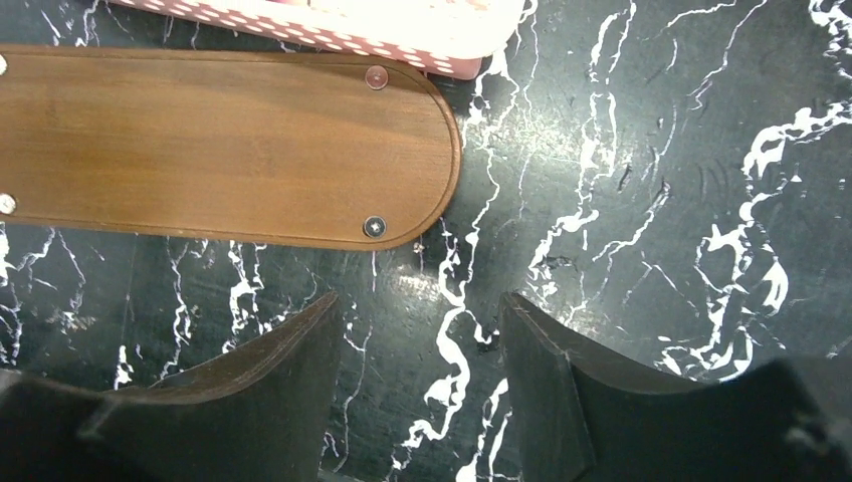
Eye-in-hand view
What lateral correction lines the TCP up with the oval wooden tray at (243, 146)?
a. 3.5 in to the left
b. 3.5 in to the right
a

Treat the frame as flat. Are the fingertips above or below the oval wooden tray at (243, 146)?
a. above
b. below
b

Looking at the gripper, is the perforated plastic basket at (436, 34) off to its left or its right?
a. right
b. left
a

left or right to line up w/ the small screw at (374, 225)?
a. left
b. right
a

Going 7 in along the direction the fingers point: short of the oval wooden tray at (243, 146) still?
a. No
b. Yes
a

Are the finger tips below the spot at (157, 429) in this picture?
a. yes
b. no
b

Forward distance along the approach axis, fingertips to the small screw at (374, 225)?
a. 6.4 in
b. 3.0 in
b

